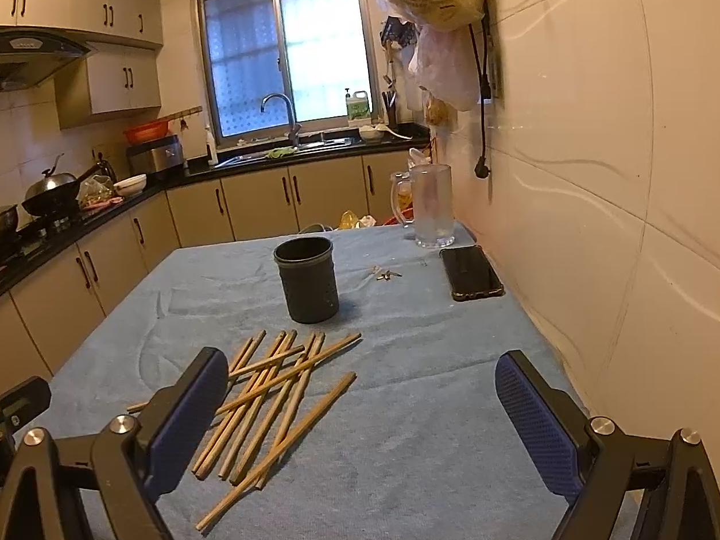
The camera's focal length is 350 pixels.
For a vector drawn from the dark phone to the cup in image coordinates, does its horizontal component point right or left? Answer: Left
If I nudge the cup away from the dark phone, which way does it travel in the photo, right or left? Answer: Left
